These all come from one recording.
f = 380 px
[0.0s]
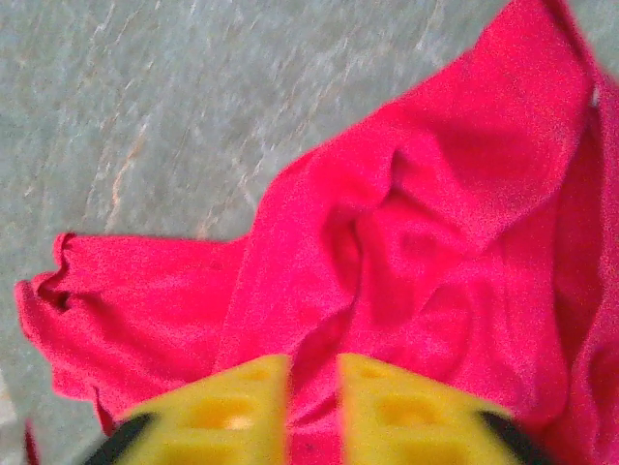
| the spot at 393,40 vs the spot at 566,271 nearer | spot at 566,271 |
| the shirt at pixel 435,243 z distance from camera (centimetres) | 18.2 |
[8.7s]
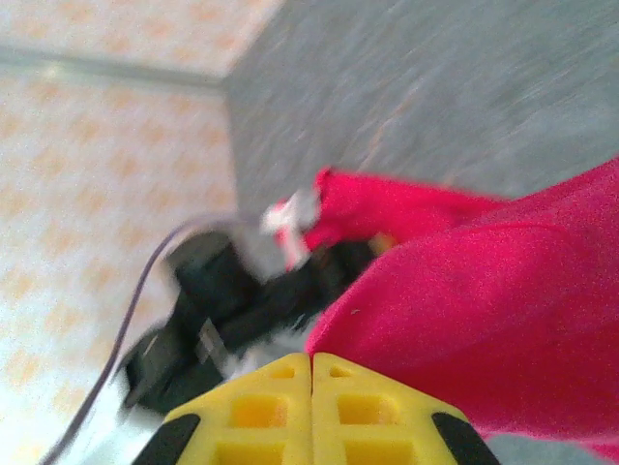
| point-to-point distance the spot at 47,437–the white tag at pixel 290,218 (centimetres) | 61.2 |
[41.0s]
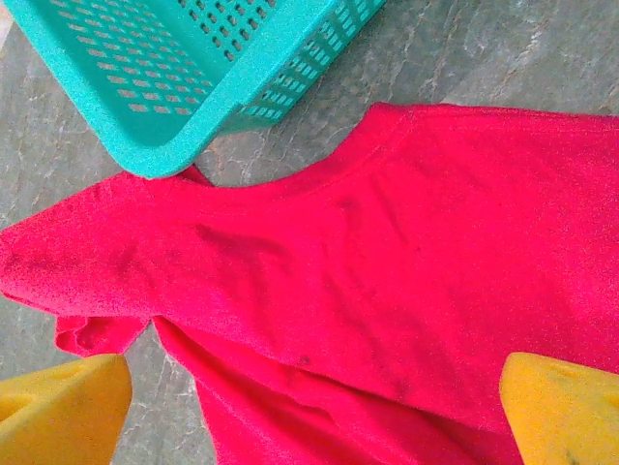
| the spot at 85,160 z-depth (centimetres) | 32.9 |
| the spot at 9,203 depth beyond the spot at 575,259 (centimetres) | 19.0 |
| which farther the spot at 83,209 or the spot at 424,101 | spot at 83,209 |
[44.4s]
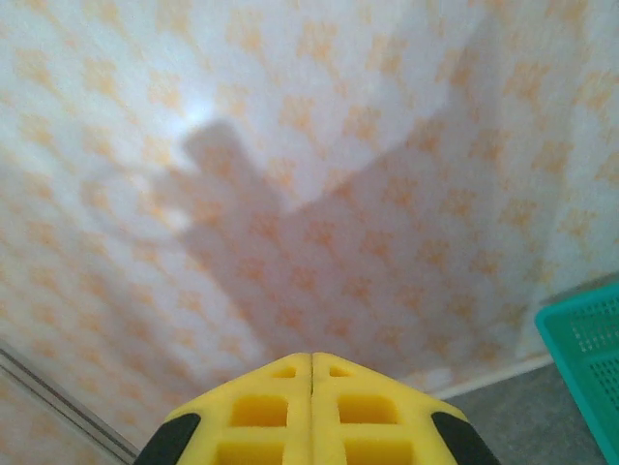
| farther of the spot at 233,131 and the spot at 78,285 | spot at 78,285 |
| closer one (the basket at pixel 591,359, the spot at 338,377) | spot at 338,377 |
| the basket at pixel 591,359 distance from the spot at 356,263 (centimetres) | 41.9 |
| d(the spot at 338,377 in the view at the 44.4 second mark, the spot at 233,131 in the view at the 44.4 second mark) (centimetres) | 52.0 |
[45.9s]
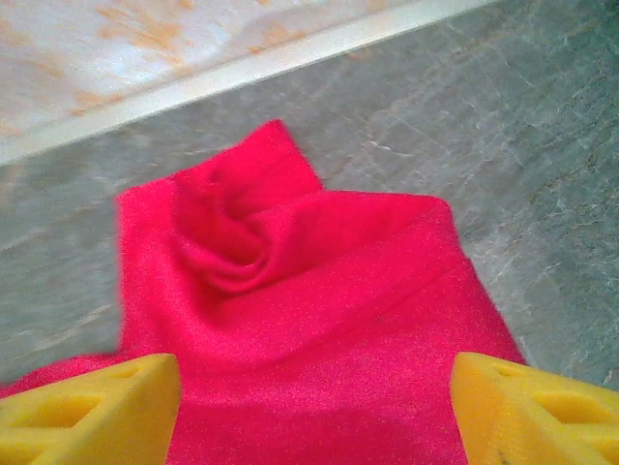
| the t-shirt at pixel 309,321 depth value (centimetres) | 19.0 |
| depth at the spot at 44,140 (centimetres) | 26.0 |
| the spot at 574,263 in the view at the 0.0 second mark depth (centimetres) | 16.6 |
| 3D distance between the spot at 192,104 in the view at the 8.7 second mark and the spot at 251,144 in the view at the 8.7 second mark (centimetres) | 22.3 |
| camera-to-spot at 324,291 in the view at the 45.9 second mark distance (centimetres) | 19.4 |
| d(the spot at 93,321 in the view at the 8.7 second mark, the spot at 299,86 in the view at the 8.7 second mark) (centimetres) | 55.7 |
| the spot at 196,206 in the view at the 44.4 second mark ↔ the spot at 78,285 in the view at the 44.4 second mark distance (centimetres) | 29.9 |
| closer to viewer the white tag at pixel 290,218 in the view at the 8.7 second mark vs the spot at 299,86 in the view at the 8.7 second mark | white tag at pixel 290,218 in the view at the 8.7 second mark |
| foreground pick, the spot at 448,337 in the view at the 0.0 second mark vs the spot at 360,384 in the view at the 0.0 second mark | spot at 360,384 in the view at the 0.0 second mark |
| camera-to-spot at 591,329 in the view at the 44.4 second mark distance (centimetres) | 61.3 |
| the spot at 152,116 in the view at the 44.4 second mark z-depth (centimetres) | 55.0 |
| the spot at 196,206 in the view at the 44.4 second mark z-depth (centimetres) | 61.2 |
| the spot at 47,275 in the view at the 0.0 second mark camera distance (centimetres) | 38.6 |
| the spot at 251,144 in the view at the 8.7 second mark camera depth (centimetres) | 72.8 |
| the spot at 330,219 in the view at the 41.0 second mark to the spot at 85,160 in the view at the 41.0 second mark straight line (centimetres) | 23.8 |
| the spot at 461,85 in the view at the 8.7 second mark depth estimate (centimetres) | 33.6 |
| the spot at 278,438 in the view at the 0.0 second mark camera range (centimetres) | 6.8 |
